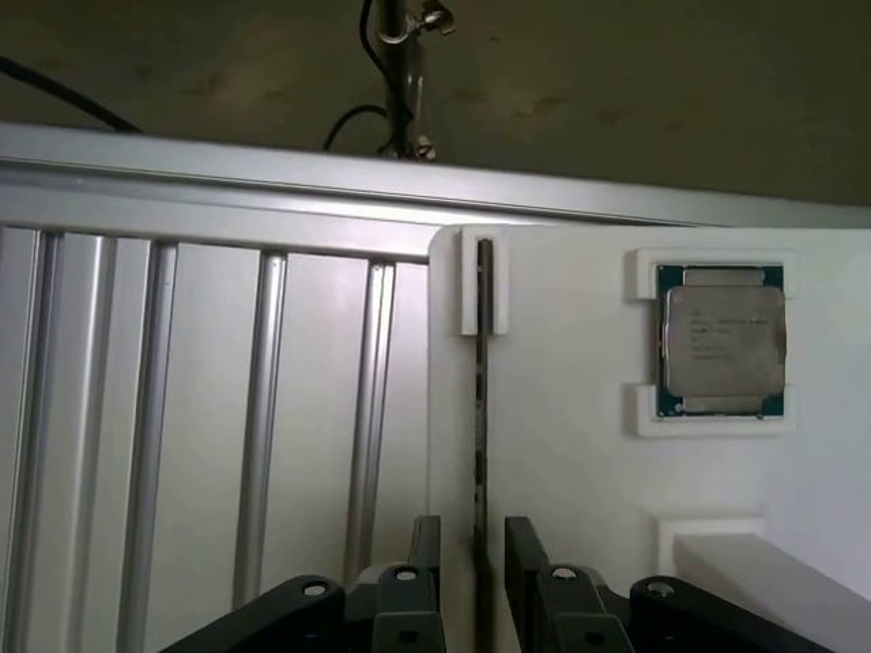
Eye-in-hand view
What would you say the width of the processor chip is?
4.3 centimetres
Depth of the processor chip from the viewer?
18.0 centimetres
